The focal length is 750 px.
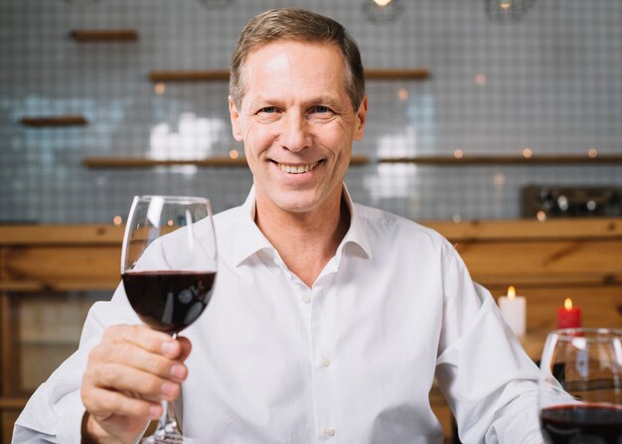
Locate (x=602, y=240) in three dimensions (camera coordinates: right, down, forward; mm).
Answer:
(1288, 83, 3324)

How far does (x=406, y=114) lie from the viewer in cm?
519

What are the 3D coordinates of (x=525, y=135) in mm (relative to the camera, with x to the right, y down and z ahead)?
(1481, -598, 5203)

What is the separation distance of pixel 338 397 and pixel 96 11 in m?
4.58

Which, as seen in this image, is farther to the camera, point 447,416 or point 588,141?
point 588,141

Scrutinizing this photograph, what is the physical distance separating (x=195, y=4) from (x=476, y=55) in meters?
1.98

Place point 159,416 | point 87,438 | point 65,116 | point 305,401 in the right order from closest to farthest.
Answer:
1. point 159,416
2. point 87,438
3. point 305,401
4. point 65,116

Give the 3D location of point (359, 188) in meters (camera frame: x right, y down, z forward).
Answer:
(0.33, -0.23, 5.12)

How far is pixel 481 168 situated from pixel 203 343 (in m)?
4.14

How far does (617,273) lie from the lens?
3.29 meters

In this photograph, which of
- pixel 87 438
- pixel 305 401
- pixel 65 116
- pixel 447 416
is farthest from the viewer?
pixel 65 116

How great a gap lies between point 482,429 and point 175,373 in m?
0.69

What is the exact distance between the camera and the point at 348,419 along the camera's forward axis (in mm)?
1255

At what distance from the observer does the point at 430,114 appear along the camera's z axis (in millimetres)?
5176

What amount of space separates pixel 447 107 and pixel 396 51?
0.53m

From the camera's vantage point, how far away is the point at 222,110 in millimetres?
5125

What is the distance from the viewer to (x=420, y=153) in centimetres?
520

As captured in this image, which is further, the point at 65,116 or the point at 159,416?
the point at 65,116

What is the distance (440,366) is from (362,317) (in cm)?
18

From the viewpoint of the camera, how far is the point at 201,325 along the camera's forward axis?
1.29 meters

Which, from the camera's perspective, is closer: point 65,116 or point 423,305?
point 423,305

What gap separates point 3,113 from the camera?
17.0 ft

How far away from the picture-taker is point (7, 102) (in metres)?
5.19
